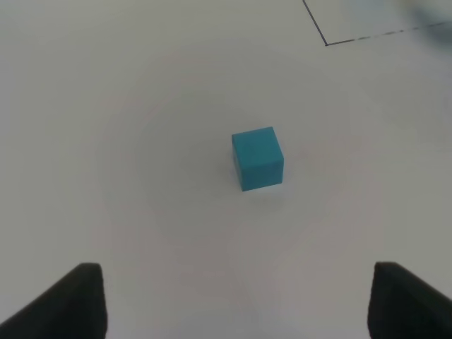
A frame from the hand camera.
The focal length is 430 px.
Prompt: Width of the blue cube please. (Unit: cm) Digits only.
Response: 4.3

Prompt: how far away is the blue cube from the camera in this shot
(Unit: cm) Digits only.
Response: 38.3

